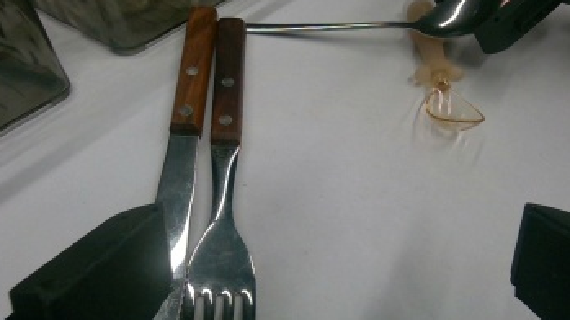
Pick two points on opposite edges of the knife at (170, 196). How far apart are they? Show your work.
Real size ~ 1.4 cm
Opposite edges: (157, 194), (192, 200)
Apparent size = sqrt((192 - 157)**2 + (200 - 194)**2) = 36 px
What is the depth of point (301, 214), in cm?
14.7
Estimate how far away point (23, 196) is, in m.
0.136
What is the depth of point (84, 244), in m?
0.066
